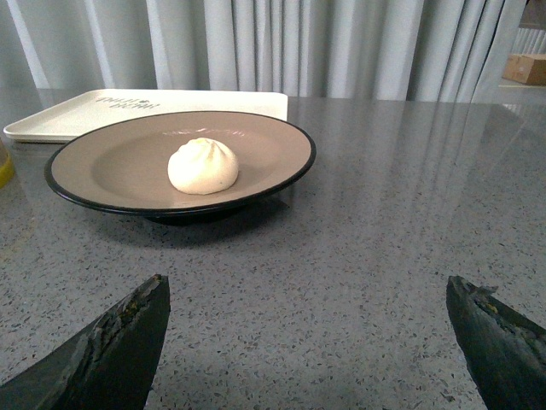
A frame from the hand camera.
> How wide does the hand have to open to take the cream-white bun (centimeters)?
5.8 cm
> How much distance separates the camera from the cream-white bun (centimeters)?
27.1 cm
